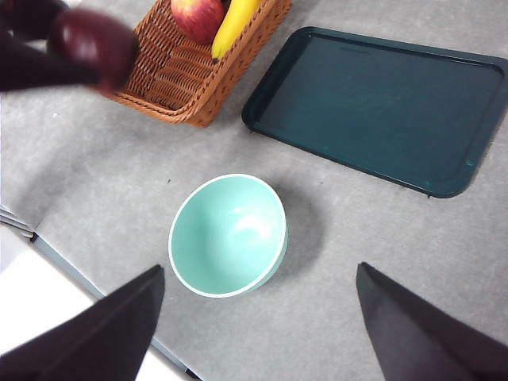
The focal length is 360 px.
**Question:** The dark flat tray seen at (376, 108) relative to the end effector axis, up/down, as seen from the wrist camera, in millimetres? No need to be exact. Reply in plain English.
**Answer:** According to the wrist camera, the dark flat tray sits relative to the claw's center line at 13 mm up.

**Question:** Is the dark flat tray on the left or right of the gripper as seen in the photo? Reply in plain English.
**Answer:** Aligning the TCP with the dark flat tray requires a shift to the right.

**Question:** by how far is the basket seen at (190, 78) above or below the gripper axis in the wrist cam image
Use millimetres. No need to be exact. Reply in plain English.
**Answer:** To bring the jaws onto the basket vertically in the wrist view, the gripper should travel 34 mm up.

**Question:** How far in front of the end effector tip, along its axis, is the dark flat tray, in millimetres? No need to be exact. Reply in plain English.
**Answer:** The approach depth from the fingertips to the dark flat tray is about 292 mm.

**Question:** How far ahead, along the approach direction, is the bowl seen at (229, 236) from the gripper fingers, in millimetres? No need to be exact. Reply in plain English.
**Answer:** Counting only the direction the gripper points, the bowl is ahead of the jaw tips by 238 mm.

**Question:** Which direction, left or right, aligns the end effector with the basket? Reply in plain English.
**Answer:** To bring the tool in line with the basket, nudge it left.

**Question:** Left/right offset of the bowl with respect to the end effector, in millimetres? No need to be exact. Reply in plain English.
**Answer:** The lateral move that lines the hand up with the bowl is 33 mm to the left.

**Question:** Along the line the hand is pointing, how far ahead of the fingertips does the basket lie, in millimetres? No need to be exact. Reply in plain English.
**Answer:** To be level with the basket, the gripper must still advance 433 mm.

